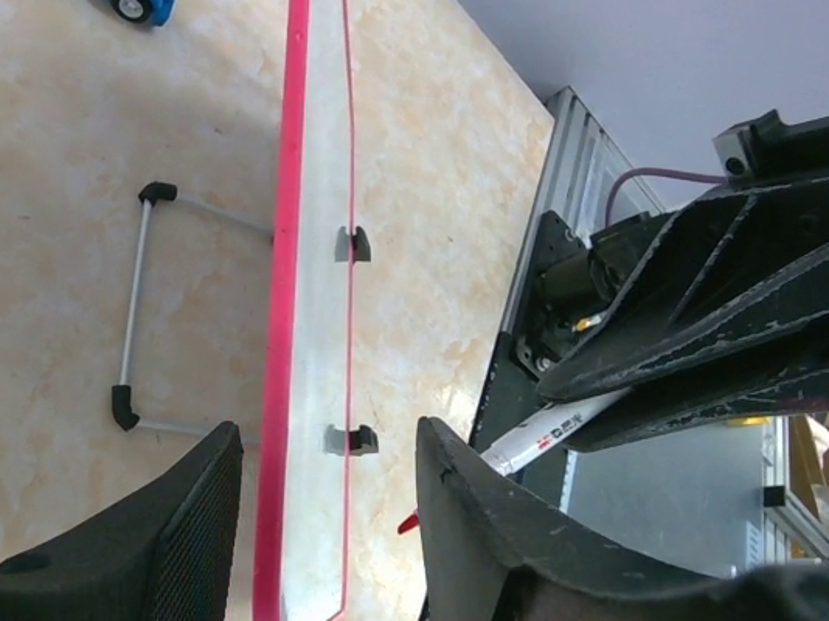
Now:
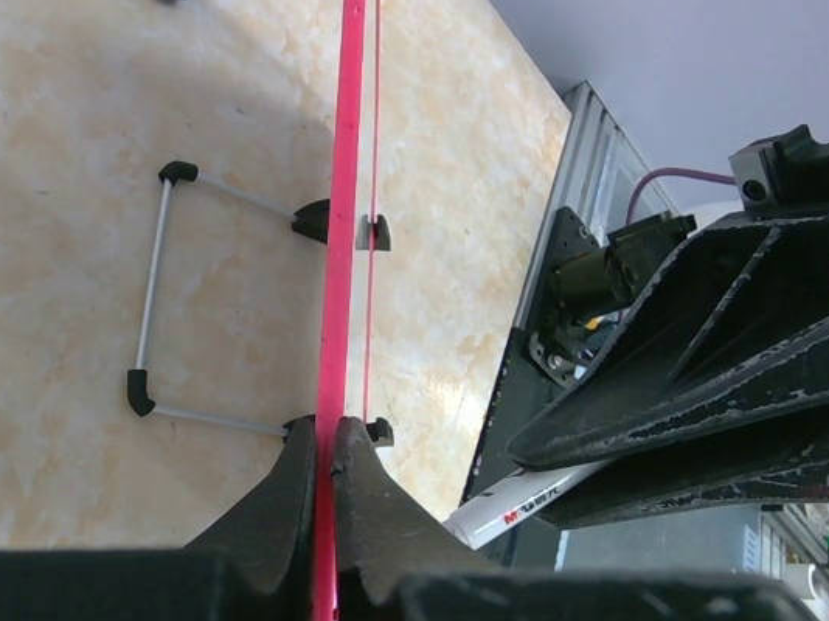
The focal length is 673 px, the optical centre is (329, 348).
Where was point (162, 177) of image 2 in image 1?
[141, 198]
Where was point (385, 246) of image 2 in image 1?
[366, 256]
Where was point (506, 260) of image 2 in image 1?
[491, 265]
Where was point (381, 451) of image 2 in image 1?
[370, 457]
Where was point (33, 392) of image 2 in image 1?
[19, 410]
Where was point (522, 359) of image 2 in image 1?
[510, 363]
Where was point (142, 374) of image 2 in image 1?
[125, 390]
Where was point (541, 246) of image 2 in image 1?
[526, 250]
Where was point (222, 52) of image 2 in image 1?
[199, 74]
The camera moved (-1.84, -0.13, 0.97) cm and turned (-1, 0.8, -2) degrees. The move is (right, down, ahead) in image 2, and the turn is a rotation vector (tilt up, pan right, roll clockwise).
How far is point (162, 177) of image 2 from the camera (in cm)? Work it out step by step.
Same point in image 1: (141, 198)
Lens distortion: small
Corrected for the turn = (141, 198) rotated by (1, -0.8, 2) degrees = (136, 178)
Shift in x = 136 - 162 = -26 px
Pixels from centre = 136 - 329 = -193 px
Depth = (focal length * move right - pixels from centre * move ahead) / shift = (673 * (-1.84) - (-193) * 0.97) / (-26) = (-1238.32 - (-187.21)) / (-26) = -1051.11 / (-26) = 40.4 cm
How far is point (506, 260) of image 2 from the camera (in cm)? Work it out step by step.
Same point in image 1: (491, 265)
Lens distortion: small
Corrected for the turn = (491, 265) rotated by (1, -0.8, 2) degrees = (484, 259)
Shift in x = 484 - 506 = -22 px
Pixels from centre = 484 - 329 = 155 px
Depth = (focal length * move right - pixels from centre * move ahead) / shift = (673 * (-1.84) - 155 * 0.97) / (-22) = (-1238.32 - 150.35) / (-22) = -1388.67 / (-22) = 63.1 cm
